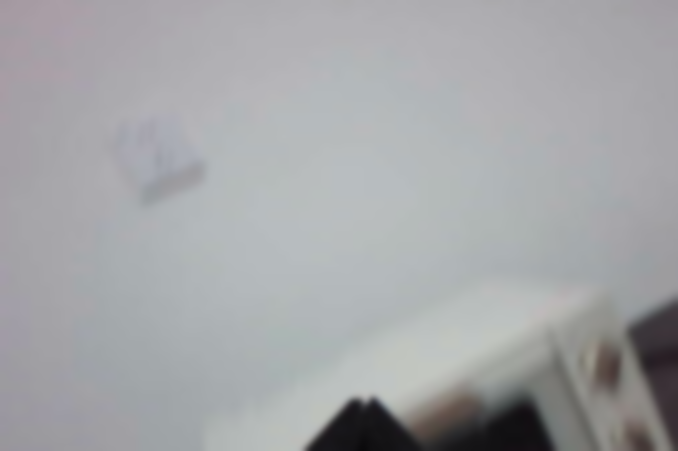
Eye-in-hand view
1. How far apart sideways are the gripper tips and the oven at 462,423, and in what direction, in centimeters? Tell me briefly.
It's 7.2 centimeters right.
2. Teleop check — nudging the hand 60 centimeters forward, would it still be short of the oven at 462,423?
no
